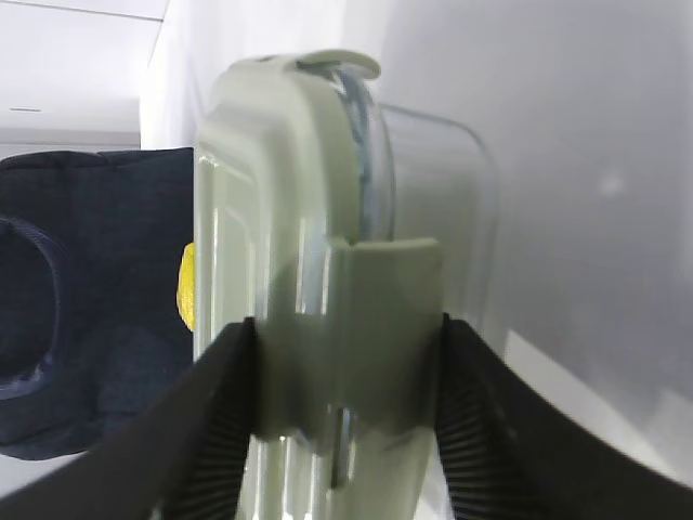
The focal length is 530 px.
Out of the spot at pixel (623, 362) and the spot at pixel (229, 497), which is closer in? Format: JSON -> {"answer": "spot at pixel (229, 497)"}
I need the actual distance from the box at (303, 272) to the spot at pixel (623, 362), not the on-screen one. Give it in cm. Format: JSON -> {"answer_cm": 7.2}
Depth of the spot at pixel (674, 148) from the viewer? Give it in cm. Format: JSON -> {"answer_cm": 10.4}
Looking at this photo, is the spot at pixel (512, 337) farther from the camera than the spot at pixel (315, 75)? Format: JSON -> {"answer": true}
